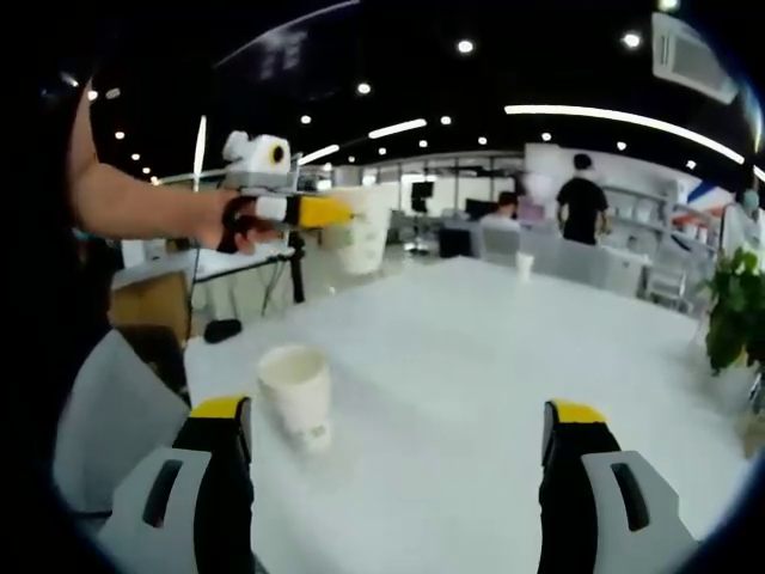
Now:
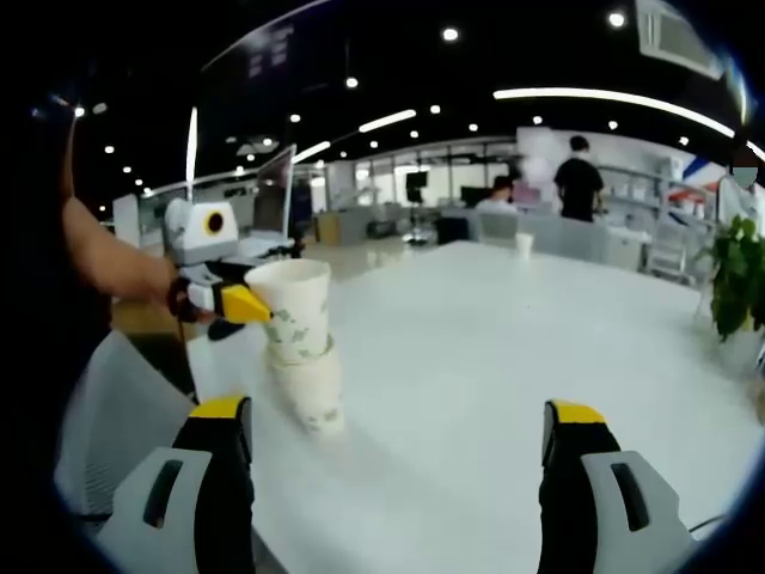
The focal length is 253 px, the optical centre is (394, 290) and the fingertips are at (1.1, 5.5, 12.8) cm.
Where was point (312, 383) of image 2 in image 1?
[302, 401]
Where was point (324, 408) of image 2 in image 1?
[312, 424]
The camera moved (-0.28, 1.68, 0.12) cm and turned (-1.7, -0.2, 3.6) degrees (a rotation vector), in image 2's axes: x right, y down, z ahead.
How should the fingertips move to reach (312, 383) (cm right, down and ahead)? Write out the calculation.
Same point in image 1: (302, 401)
Lens distortion: too large to triangulate
Depth ≈ 20.8 cm
Right of the camera ≈ -7.3 cm
Down from the camera ≈ 8.3 cm
Offset = (right, down, depth) − fingertips = (-7.3, 8.3, 20.8) − (1.1, 5.5, 12.8) = (-8.4, 2.8, 8.0) cm
Between the fingers? no
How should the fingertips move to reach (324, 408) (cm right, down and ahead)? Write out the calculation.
Same point in image 1: (312, 424)
Lens distortion: too large to triangulate
Depth ≈ 22.5 cm
Right of the camera ≈ -7.0 cm
Down from the camera ≈ 11.8 cm
Offset = (right, down, depth) − fingertips = (-7.0, 11.8, 22.5) − (1.1, 5.5, 12.8) = (-8.1, 6.3, 9.7) cm
Between the fingers? no
